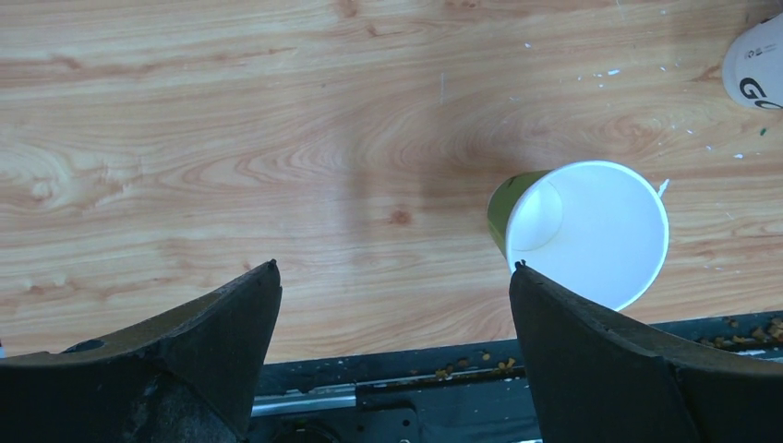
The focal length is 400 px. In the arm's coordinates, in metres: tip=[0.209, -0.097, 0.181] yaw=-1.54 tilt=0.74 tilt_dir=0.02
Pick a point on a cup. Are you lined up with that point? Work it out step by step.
Cup: at (754, 55)
Where the gripper would land if it went straight down: (393, 215)
Gap right in the picture ≈ 0.248 m
Gap up in the picture ≈ 0.119 m
Picture right, in the arm's axes = (cos(yaw), sin(yaw)) = (cos(-1.54), sin(-1.54)) = (0.031, -1.000)
Picture up, in the arm's axes = (-sin(yaw), cos(yaw)) = (1.000, 0.031)
Move = gap right · picture right + gap up · picture up = 0.248 · (0.031, -1.000) + 0.119 · (1.000, 0.031) = (0.127, -0.244) m
New position = tip + move = (0.209, -0.097) + (0.127, -0.244) = (0.336, -0.341) m
Length of the move = √(0.127² + (-0.244)²) = 0.275 m
Lined up (within 0.02 m)? 0.275 ≥ 0.02, so no
